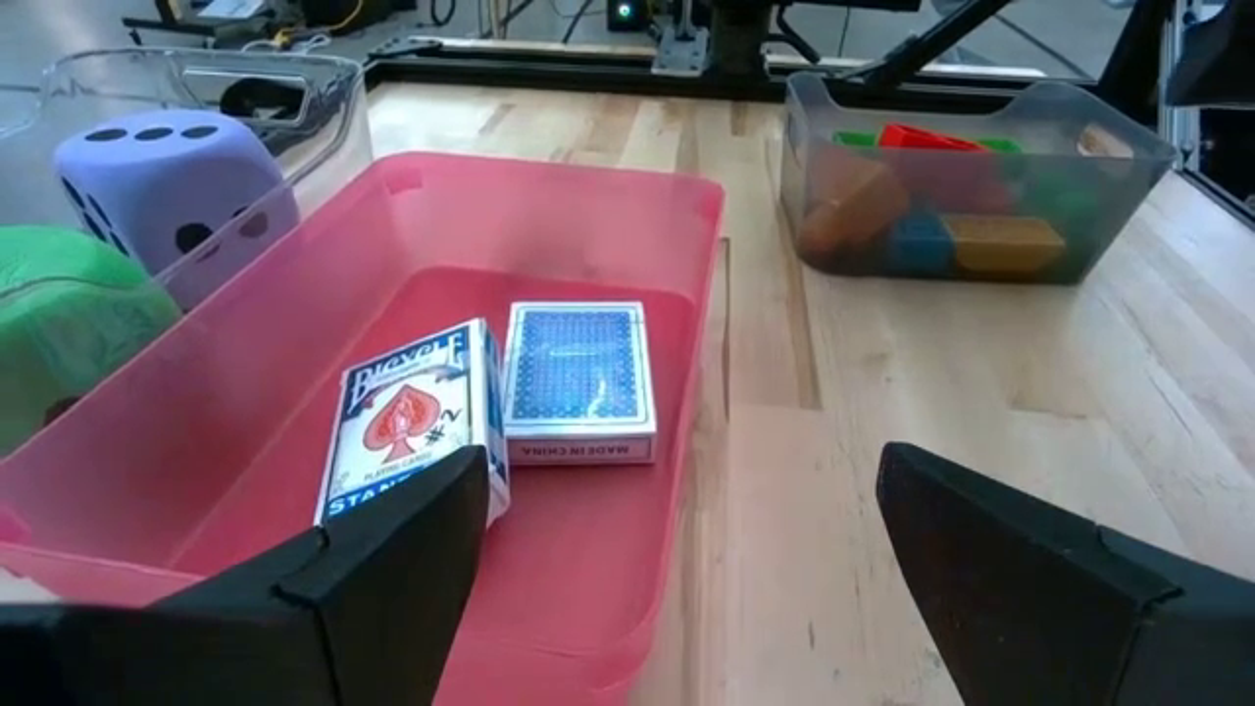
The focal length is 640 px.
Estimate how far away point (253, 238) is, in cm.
27.6
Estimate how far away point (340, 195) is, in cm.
30.9
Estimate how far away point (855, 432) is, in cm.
28.2
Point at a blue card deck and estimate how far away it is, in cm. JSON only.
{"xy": [581, 420], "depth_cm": 25.7}
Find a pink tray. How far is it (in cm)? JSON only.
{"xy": [163, 483], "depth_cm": 21.9}
